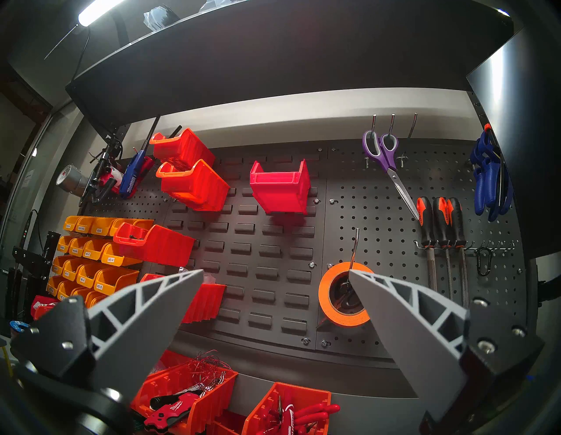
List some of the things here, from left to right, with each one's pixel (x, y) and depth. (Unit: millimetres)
1. yellow plastic bin: [70, 267], 573 mm
2. yellow plastic bin: [76, 245], 595 mm
3. yellow plastic bin: [86, 275], 545 mm
4. yellow plastic bin: [93, 248], 574 mm
5. yellow plastic bin: [108, 281], 529 mm
6. yellow plastic bin: [110, 255], 511 mm
7. red plastic bin: [159, 244], 431 mm
8. red plastic bin: [183, 151], 502 mm
9. red plastic bin: [199, 188], 460 mm
10. red plastic bin: [203, 411], 269 mm
11. red plastic bin: [284, 191], 405 mm
12. red plastic bin: [302, 397], 341 mm
13. orange tape roll: [333, 274], 398 mm
14. purple scissors: [385, 147], 438 mm
15. screwdriver: [424, 207], 407 mm
16. screwdriver: [442, 229], 385 mm
17. screwdriver: [454, 207], 393 mm

